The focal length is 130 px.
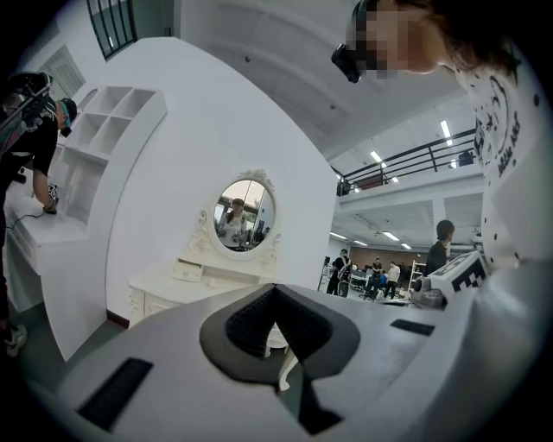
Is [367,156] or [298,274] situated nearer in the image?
[298,274]

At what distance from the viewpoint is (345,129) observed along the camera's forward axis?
319.5 centimetres

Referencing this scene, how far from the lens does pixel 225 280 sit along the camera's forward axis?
2.568 feet

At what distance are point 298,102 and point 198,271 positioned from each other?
481.4cm

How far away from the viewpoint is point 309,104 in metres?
3.080

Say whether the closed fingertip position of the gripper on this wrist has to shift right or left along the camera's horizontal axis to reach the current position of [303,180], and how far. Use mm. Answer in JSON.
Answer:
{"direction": "right", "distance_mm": 258}

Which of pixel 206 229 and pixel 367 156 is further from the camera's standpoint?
pixel 367 156

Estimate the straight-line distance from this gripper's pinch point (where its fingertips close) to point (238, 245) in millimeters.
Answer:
888

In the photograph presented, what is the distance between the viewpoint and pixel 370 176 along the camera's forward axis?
2.898m

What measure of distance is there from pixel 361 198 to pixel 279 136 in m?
2.320

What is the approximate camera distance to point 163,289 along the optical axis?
41.1 centimetres

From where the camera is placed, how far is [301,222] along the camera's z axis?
1.168 meters

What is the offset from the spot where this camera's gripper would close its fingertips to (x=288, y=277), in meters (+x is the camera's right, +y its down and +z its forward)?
(0.097, 0.432, 0.970)

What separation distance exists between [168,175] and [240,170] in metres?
0.547

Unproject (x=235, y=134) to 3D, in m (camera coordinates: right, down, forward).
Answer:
(-0.347, -0.750, 0.965)

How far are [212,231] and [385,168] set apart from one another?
395.4 centimetres

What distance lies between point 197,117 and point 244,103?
1.627 ft

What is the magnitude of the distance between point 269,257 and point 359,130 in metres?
4.223

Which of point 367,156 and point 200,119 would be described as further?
point 367,156

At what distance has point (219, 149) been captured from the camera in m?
0.915

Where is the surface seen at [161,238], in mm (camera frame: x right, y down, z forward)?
(-800, 118, 733)

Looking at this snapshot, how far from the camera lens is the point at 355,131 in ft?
9.795

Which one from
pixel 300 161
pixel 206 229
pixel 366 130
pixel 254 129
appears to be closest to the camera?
pixel 206 229

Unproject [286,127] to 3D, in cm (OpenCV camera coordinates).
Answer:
(10.8, -99.0, 118.6)

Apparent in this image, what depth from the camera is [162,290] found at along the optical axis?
0.399m

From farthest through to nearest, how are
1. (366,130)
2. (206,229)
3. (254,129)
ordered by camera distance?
(366,130), (254,129), (206,229)

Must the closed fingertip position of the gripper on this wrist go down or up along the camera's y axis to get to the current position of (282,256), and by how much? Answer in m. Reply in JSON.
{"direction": "down", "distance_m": 0.234}
